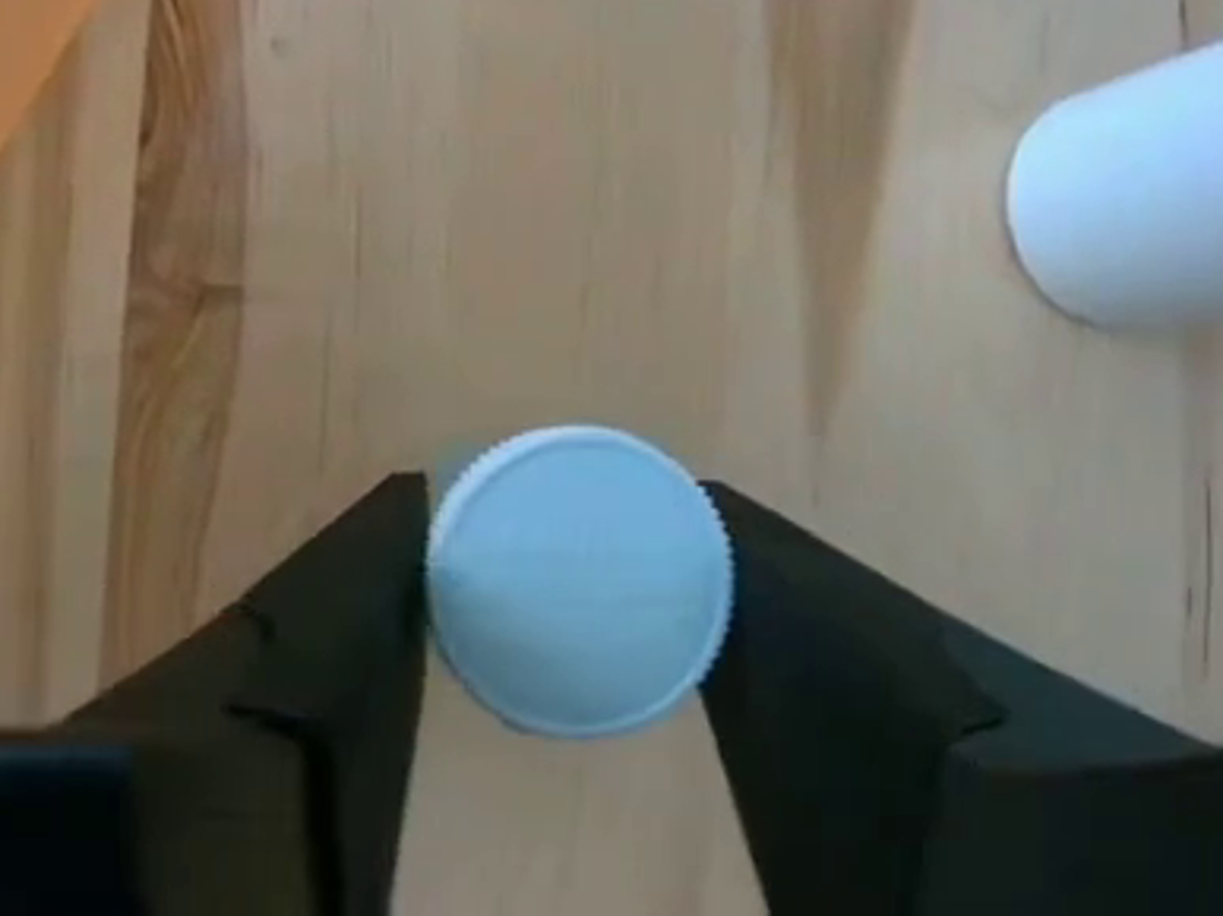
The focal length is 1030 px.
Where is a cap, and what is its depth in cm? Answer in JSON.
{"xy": [576, 554], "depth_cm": 9.3}
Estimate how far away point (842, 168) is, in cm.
17.1
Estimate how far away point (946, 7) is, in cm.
17.9
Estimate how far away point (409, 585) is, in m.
0.091
